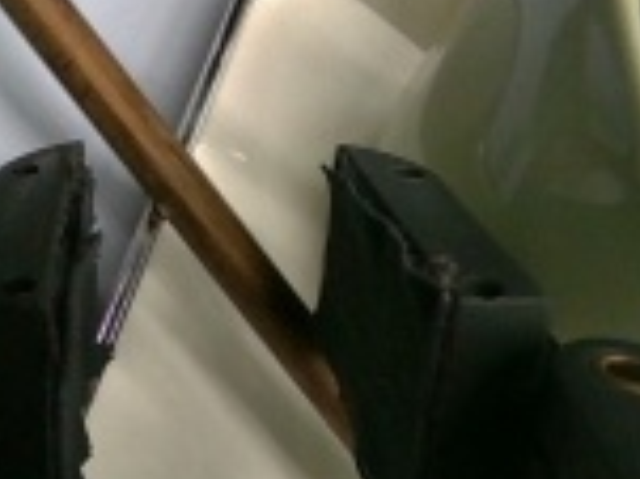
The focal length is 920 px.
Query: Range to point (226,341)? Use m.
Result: 0.131 metres
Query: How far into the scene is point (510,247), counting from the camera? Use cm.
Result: 9.2 centimetres
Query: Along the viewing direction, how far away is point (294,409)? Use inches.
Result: 5.3 inches
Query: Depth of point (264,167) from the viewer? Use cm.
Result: 14.8 centimetres
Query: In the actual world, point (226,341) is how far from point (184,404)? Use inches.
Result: 0.5 inches
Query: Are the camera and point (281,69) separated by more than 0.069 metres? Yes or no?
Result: Yes
